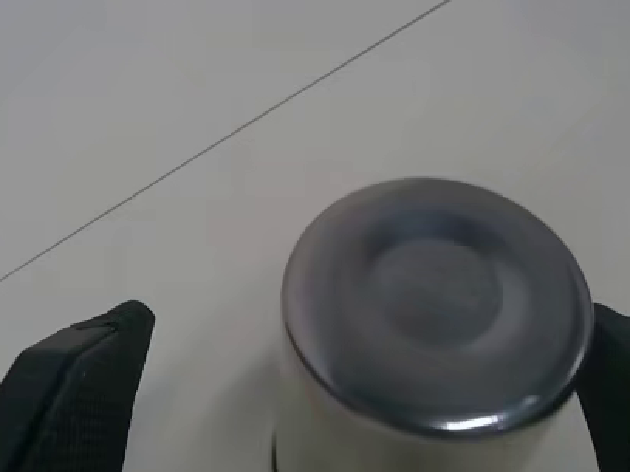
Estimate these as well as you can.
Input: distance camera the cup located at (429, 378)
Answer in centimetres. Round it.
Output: I'd estimate 8 cm.
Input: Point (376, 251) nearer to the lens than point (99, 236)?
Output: yes
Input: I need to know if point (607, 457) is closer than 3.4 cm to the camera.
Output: no
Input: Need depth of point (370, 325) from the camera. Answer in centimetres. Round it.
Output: Somewhere near 8 cm.
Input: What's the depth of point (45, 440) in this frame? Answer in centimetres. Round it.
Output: 6 cm, roughly.
